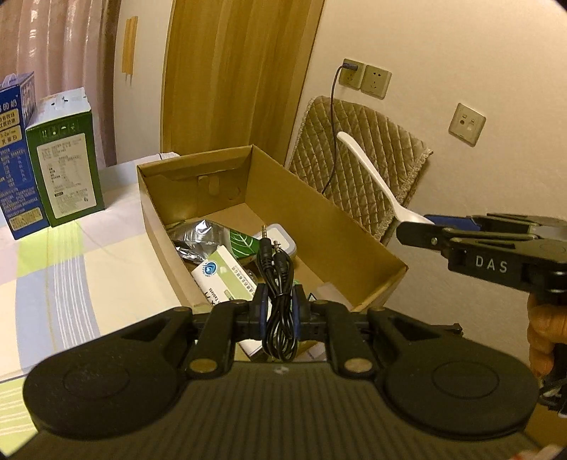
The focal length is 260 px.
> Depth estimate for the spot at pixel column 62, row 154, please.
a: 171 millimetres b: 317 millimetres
b
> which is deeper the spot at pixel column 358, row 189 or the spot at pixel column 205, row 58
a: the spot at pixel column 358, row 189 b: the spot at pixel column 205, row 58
a
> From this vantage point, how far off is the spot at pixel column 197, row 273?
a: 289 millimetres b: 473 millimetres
a
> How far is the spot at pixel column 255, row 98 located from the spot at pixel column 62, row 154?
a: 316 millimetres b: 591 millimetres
b
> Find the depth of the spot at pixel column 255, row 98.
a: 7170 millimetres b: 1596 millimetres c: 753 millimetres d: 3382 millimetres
c
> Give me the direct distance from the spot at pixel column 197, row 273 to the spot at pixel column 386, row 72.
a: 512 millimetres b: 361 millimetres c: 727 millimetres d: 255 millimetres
c
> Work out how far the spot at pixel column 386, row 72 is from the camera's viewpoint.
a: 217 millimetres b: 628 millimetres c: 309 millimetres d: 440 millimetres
b
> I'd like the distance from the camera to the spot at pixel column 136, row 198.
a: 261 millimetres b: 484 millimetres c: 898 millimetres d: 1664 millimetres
b
